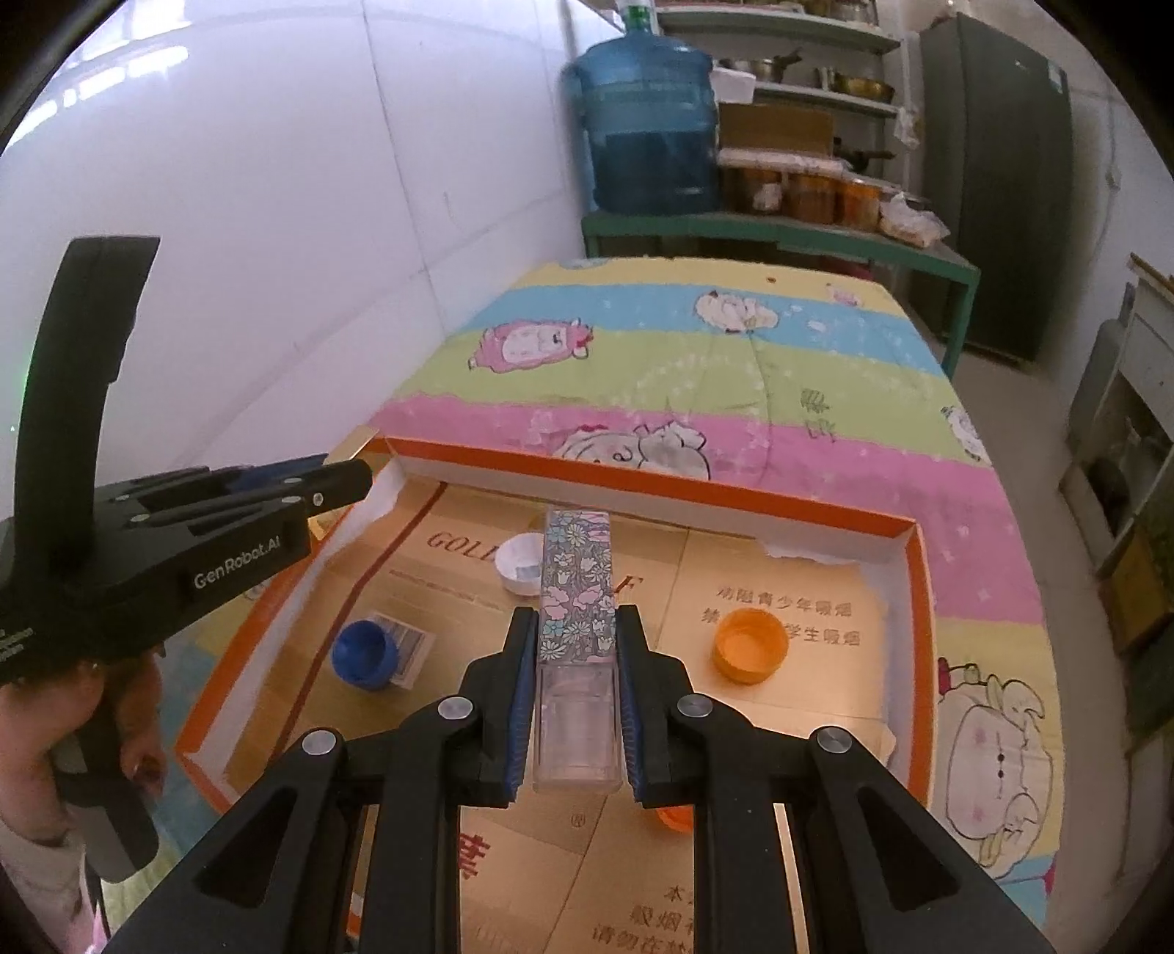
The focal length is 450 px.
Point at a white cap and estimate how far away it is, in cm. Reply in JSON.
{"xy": [522, 563], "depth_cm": 20.7}
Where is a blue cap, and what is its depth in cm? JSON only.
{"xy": [360, 652], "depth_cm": 17.8}
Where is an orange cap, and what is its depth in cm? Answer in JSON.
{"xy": [749, 648], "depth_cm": 16.7}
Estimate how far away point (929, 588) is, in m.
0.14
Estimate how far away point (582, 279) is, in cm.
51.3
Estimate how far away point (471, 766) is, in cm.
6.4
